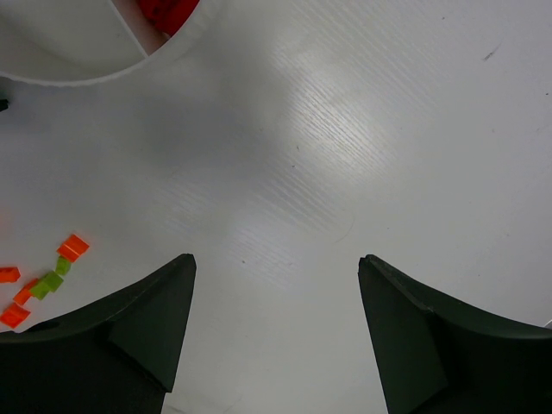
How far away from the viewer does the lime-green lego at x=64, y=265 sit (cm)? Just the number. 26.9
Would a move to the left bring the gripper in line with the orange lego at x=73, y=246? yes
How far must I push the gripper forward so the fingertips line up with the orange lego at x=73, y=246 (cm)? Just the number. 7.5
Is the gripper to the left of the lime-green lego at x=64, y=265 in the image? no
